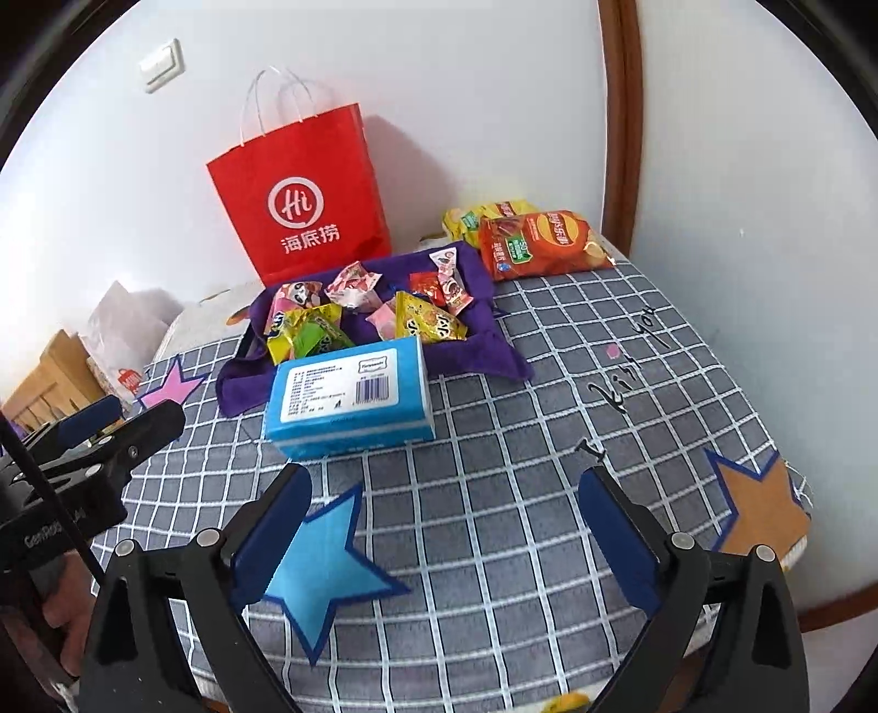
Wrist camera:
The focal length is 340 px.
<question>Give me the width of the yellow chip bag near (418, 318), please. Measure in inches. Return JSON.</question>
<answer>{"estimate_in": 1.7}</answer>
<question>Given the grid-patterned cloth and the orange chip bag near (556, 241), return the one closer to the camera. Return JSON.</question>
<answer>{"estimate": "grid-patterned cloth"}</answer>
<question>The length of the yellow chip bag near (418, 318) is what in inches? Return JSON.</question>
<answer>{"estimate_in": 3.2}</answer>
